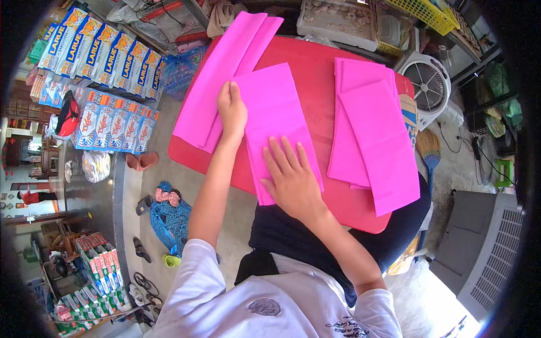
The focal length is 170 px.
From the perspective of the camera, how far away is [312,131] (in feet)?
1.209

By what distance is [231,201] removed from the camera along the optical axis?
2.958ft

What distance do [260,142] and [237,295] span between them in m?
0.329

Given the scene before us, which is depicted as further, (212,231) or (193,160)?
(193,160)

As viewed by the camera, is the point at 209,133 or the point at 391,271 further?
the point at 391,271

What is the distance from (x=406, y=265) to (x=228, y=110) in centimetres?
108.9

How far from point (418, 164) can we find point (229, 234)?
1.128 m

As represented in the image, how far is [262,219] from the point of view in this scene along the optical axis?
0.556 m

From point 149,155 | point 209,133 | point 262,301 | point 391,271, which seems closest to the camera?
point 262,301

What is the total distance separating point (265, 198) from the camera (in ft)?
1.256

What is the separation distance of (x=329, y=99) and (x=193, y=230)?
44.0cm

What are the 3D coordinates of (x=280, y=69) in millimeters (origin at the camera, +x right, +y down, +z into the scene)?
(34, -221, 335)

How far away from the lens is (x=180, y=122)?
0.420 metres

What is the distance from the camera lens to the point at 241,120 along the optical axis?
13.58 inches

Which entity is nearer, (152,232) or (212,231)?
(212,231)

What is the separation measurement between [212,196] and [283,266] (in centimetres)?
28.7

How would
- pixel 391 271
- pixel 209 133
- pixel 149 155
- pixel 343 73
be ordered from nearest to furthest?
1. pixel 343 73
2. pixel 209 133
3. pixel 391 271
4. pixel 149 155

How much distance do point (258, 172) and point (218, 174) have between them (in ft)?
0.292

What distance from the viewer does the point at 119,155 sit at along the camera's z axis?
1022mm

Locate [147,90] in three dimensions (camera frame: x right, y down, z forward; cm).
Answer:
(-79.2, -53.6, 89.1)

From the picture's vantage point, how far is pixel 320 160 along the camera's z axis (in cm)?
36.6

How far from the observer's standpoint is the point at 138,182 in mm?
1025

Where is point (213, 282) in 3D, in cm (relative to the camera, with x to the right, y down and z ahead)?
(-9.5, 20.9, 26.2)
